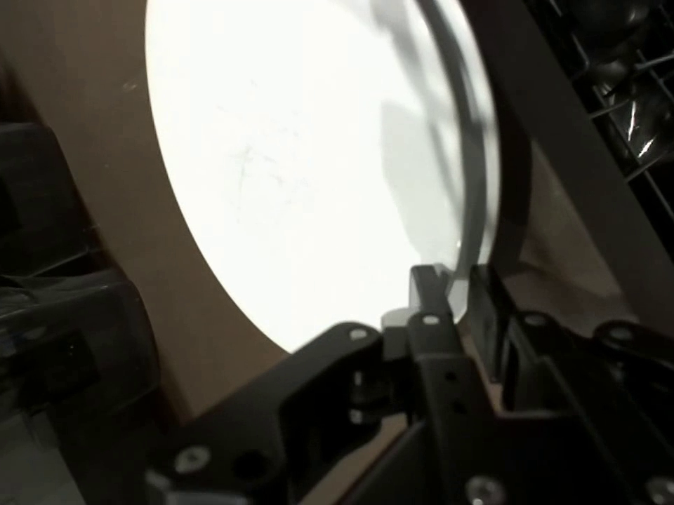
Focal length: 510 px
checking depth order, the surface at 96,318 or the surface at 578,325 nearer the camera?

surface at 578,325

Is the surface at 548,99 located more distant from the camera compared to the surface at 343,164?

No.

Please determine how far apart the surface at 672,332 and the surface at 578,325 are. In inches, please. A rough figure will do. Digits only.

1

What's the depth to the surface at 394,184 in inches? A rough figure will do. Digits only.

7

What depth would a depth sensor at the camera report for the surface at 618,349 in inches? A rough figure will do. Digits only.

4

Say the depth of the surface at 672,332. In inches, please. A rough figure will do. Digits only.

6

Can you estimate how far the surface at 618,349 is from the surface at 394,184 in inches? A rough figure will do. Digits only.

4

